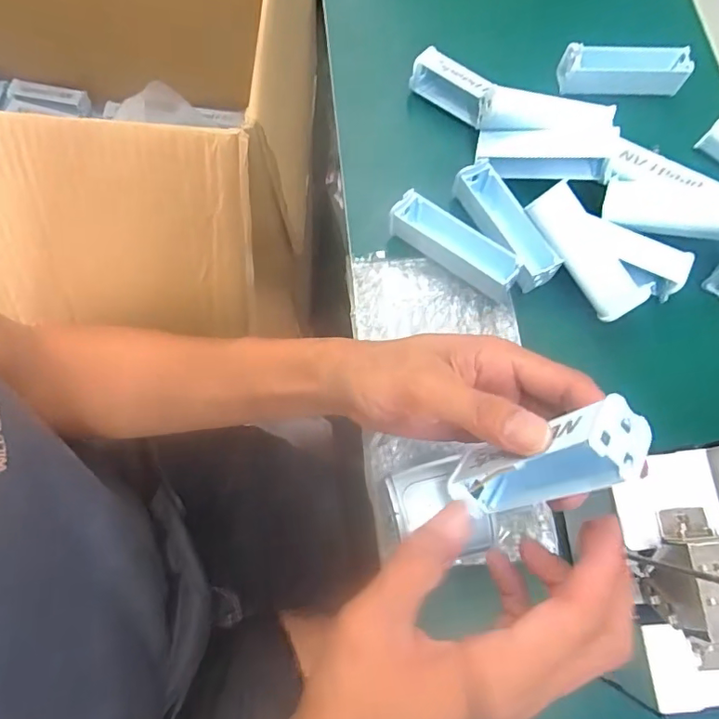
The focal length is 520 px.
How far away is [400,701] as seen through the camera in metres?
0.199

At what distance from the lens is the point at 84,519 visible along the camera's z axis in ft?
0.969

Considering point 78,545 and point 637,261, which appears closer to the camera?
point 78,545

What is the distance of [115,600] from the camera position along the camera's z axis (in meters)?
0.315

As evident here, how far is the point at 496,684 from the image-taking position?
0.194 m

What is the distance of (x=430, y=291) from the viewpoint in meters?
0.391

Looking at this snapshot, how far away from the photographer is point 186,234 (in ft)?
1.156

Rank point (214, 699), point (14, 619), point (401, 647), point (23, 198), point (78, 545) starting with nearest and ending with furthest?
point (401, 647) → point (14, 619) → point (78, 545) → point (23, 198) → point (214, 699)

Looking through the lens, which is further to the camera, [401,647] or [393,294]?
[393,294]

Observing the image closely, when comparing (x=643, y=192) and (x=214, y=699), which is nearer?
(x=643, y=192)

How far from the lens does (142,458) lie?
0.451 m

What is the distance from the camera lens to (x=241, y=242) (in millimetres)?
360

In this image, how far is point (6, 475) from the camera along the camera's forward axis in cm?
24.3

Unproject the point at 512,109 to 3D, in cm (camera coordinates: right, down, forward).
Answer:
(11.6, -19.0, 39.5)

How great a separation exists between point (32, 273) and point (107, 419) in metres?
0.130

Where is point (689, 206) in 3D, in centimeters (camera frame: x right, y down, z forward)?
(24.1, -11.2, 37.9)

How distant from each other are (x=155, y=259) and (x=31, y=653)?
240 mm

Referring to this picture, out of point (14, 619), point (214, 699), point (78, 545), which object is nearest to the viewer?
point (14, 619)

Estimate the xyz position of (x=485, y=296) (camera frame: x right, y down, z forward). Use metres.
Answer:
(0.094, -0.047, 0.387)

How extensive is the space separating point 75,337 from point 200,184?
13.5 centimetres

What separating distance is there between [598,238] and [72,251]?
14.80 inches

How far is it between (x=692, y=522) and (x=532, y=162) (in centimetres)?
27.3

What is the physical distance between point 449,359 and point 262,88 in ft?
1.449
